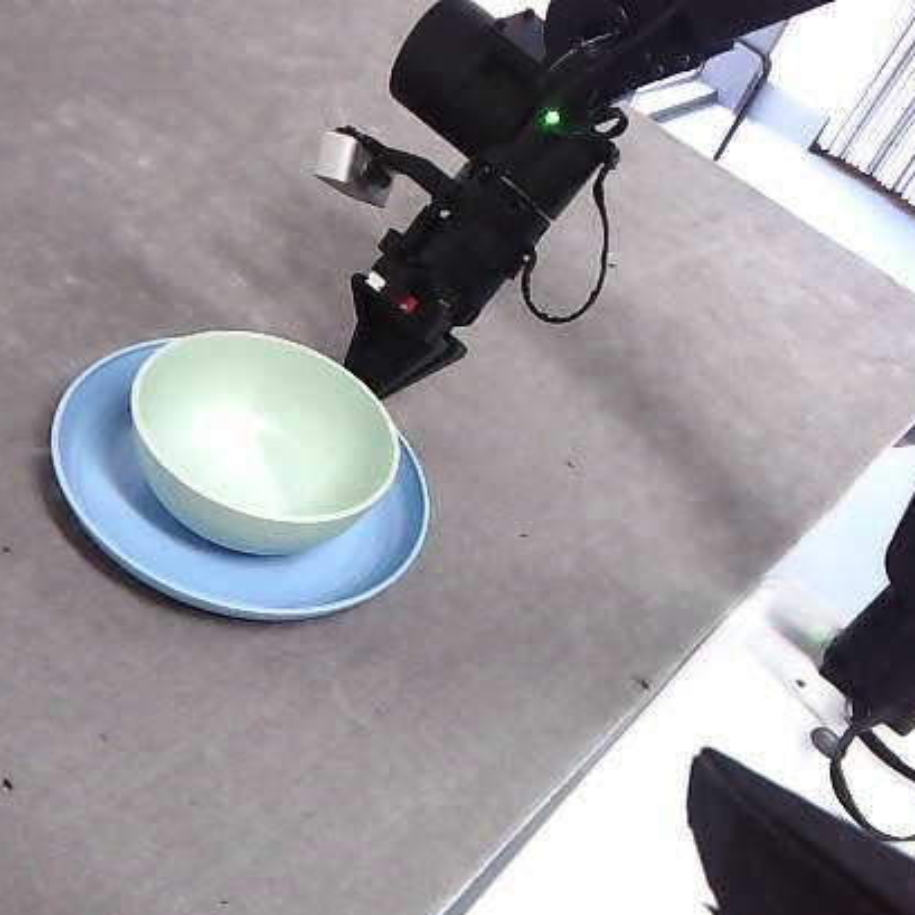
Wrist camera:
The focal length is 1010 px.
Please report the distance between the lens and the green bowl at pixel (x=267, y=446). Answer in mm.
557 mm
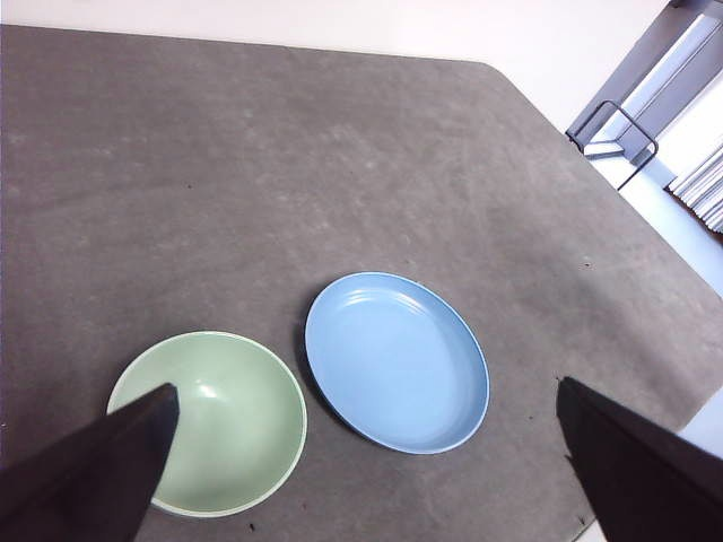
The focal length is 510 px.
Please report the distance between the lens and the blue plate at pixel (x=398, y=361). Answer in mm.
526 mm
